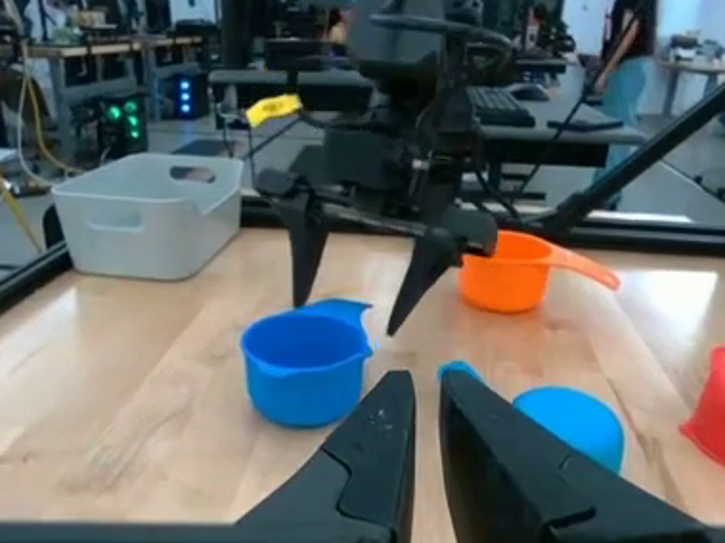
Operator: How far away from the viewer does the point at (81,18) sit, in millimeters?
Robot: 4228 millimeters
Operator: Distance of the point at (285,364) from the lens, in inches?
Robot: 16.3 inches
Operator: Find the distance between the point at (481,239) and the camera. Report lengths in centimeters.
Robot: 41.6 centimeters
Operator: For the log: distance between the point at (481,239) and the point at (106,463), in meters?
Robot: 0.268 meters
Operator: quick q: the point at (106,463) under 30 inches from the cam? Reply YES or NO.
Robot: YES
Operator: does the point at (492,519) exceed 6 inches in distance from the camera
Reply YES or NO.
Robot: NO
